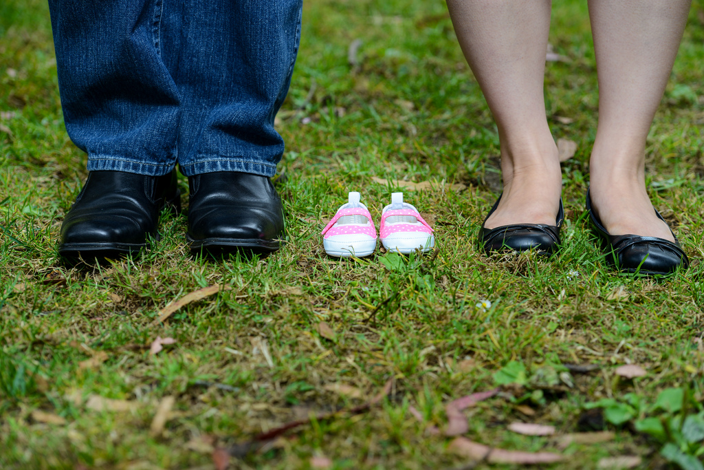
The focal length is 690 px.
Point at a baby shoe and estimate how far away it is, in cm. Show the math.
Pixel: (350, 230)
Edge pixels: (342, 257), (359, 194)
Apparent size = sqrt((359 - 342)**2 + (257 - 194)**2) = 65 px
Physical size ~ 7.3 cm
Depth = focal length * physical size / apparent size = 690 * 7.3 / 65 = 77.5 cm
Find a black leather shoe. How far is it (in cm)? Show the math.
Pixel: (116, 214)
Edge pixels: (58, 246), (175, 180)
Apparent size = sqrt((175 - 58)**2 + (246 - 180)**2) = 134 px
Physical size ~ 14.6 cm
Depth = focal length * physical size / apparent size = 690 * 14.6 / 134 = 75.2 cm
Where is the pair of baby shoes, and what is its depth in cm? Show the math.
Pixel: (364, 230)
Edge pixels: (323, 231), (432, 228)
Apparent size = sqrt((432 - 323)**2 + (231 - 228)**2) = 109 px
Physical size ~ 12.1 cm
Depth = focal length * physical size / apparent size = 690 * 12.1 / 109 = 76.6 cm
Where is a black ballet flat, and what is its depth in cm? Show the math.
Pixel: (639, 250)
Edge pixels: (592, 228), (685, 268)
Apparent size = sqrt((685 - 592)**2 + (268 - 228)**2) = 101 px
Physical size ~ 10.9 cm
Depth = focal length * physical size / apparent size = 690 * 10.9 / 101 = 74.5 cm
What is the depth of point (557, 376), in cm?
61.9
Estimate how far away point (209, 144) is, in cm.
78.8
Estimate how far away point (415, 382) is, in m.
0.62
